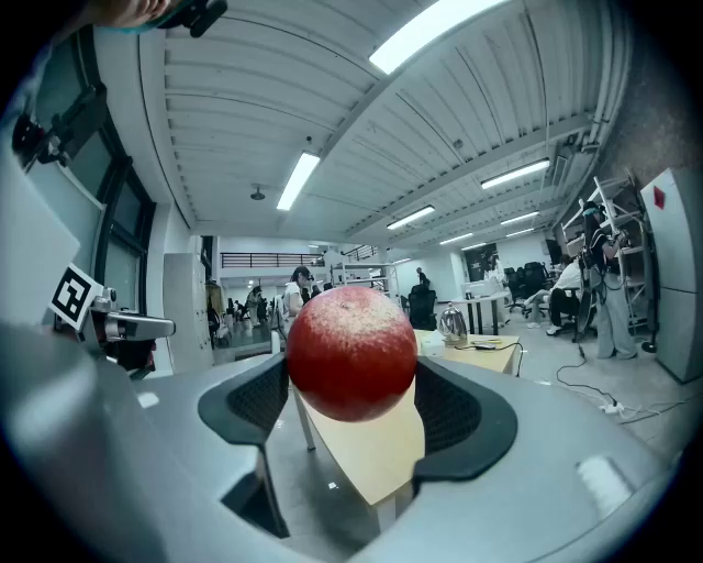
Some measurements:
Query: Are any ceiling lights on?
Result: Yes, several ceiling lights are on.
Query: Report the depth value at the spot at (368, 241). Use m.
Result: 5.08
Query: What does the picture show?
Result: A gripper holds a red apple in a large, bright workspace with tables, chairs and several people in the background.
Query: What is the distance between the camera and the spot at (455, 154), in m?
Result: 1.88
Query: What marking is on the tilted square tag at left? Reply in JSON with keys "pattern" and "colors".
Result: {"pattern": "blocky square fiducial marker", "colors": ["black", "white"]}
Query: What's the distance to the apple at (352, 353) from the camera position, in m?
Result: 0.06
